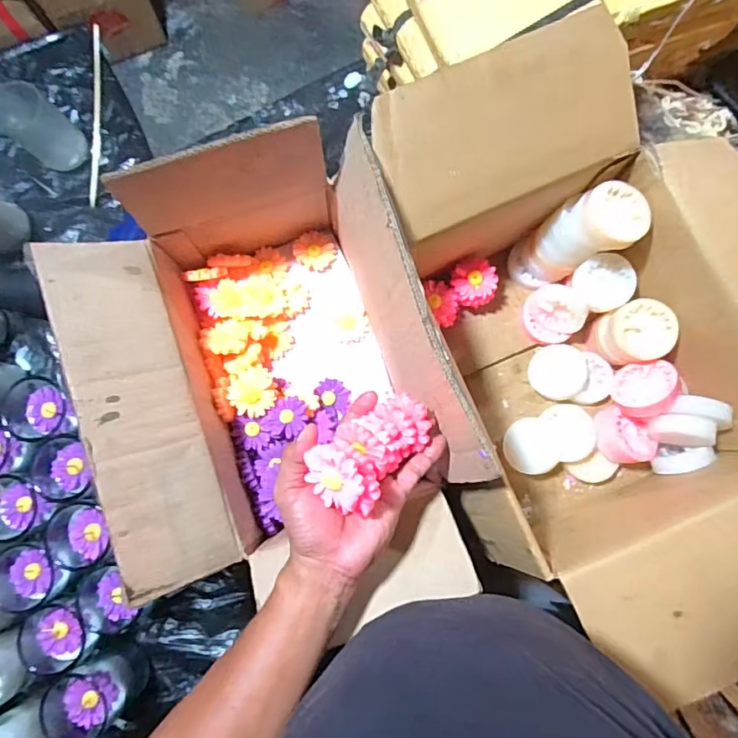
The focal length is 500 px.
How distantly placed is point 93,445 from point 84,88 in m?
0.57

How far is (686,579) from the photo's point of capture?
443 mm

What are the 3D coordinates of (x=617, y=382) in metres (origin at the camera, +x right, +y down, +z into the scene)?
(0.285, 0.016, 0.577)

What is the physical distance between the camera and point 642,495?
58.1cm

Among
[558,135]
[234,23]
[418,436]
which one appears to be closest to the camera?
[418,436]

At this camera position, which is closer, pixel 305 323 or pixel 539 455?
pixel 539 455

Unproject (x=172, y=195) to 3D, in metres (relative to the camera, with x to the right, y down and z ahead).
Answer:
(-0.186, -0.164, 0.477)

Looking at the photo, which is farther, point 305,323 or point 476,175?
point 305,323

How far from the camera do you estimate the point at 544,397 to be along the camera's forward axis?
62.3 cm

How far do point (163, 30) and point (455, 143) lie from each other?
146.7 centimetres

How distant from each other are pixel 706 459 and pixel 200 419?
55.0 cm

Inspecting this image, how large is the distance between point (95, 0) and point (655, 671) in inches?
72.15

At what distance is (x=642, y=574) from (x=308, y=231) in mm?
521

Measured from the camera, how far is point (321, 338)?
0.64m

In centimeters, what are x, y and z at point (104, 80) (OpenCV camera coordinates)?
(-36.5, -39.9, 69.6)

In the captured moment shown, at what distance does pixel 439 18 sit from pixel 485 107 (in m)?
0.10

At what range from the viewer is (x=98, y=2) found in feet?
4.46

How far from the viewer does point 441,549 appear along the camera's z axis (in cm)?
46.5

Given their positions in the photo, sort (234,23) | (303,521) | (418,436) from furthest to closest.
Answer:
(234,23) > (418,436) > (303,521)

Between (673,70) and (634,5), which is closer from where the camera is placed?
(634,5)

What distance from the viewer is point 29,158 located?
691 millimetres

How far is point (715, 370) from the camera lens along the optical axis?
544 millimetres

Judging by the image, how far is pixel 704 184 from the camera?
20.40 inches
